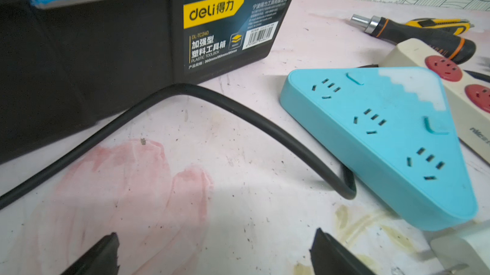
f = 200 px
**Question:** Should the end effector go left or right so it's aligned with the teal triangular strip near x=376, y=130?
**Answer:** Going by the photo, right.

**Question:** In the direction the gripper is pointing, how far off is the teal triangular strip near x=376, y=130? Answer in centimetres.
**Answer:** The teal triangular strip near x=376, y=130 is 7.7 cm ahead.

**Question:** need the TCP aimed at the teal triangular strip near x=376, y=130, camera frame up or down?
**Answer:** It has to go up to point at the teal triangular strip near x=376, y=130.

